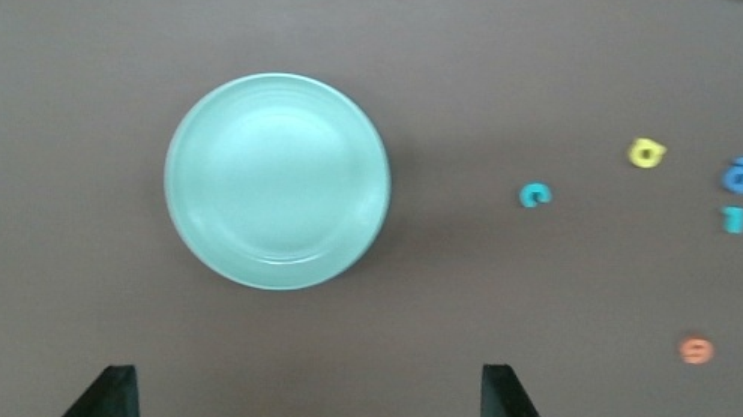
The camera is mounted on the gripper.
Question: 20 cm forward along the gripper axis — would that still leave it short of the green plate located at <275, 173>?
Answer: yes

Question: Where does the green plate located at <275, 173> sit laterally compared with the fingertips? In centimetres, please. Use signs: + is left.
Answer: 5.7

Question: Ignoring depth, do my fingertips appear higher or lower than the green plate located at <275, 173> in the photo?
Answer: lower

